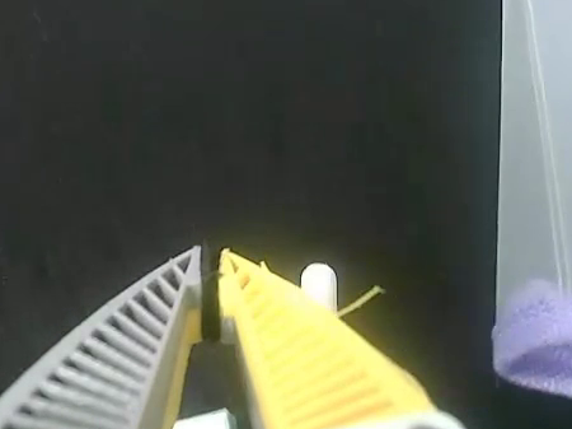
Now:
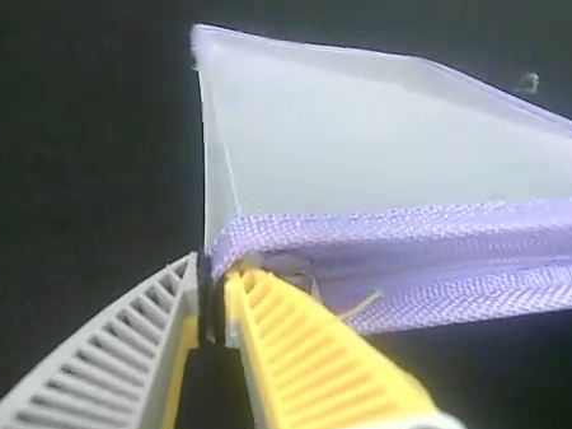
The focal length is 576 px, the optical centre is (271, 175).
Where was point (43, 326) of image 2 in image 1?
[189, 220]
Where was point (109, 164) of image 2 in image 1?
[207, 72]
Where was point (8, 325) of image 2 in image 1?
[159, 226]
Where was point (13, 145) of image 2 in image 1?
[119, 84]
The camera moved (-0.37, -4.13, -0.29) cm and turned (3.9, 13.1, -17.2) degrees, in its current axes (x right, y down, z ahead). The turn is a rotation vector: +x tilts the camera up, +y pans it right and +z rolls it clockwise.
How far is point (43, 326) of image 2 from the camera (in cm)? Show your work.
In image 1: (189, 220)
Lens distortion: small
Corrected for the turn = (189, 220) rotated by (-3.9, -13.1, 17.2) degrees = (32, 215)
Parallax in y = 215 - 326 = -111 px
Pixels from centre = 215 - 175 = 40 px
Depth = (focal length * move down - pixels from centre * move ahead) / parallax = (576 * (-4.13) - 40 * (-0.29)) / (-111) = (-2378.88 - (-11.6)) / (-111) = -2367.28 / (-111) = 21.3 cm
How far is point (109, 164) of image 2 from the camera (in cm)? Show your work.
In image 1: (207, 72)
Lens distortion: small
Corrected for the turn = (207, 72) rotated by (-3.9, -13.1, 17.2) degrees = (101, 73)
Parallax in y = 73 - 164 = -91 px
Pixels from centre = 73 - 175 = -102 px
Depth = (focal length * move down - pixels from centre * move ahead) / parallax = (576 * (-4.13) - (-102) * (-0.29)) / (-91) = (-2378.88 - 29.58) / (-91) = -2408.46 / (-91) = 26.5 cm
